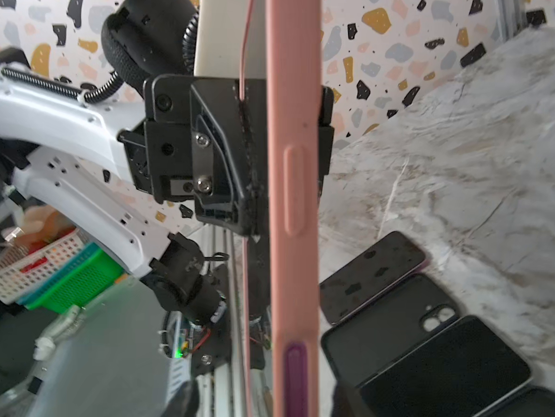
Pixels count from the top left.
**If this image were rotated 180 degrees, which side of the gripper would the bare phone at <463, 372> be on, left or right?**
Left.

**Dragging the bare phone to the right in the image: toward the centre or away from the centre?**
Away from the centre.

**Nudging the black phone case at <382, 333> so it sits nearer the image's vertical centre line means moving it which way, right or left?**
Left.

